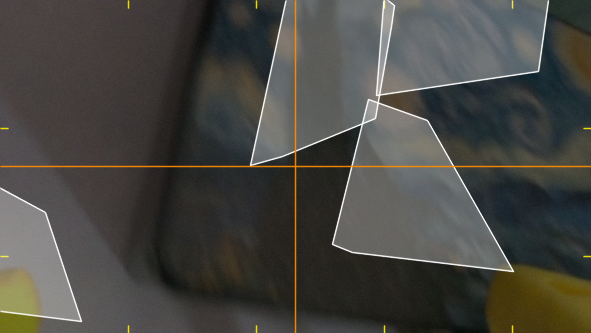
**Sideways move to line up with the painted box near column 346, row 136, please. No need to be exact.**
Maybe 3 centimetres to the right.

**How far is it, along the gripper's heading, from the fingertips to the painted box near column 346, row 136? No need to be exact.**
That'd be 9 centimetres.

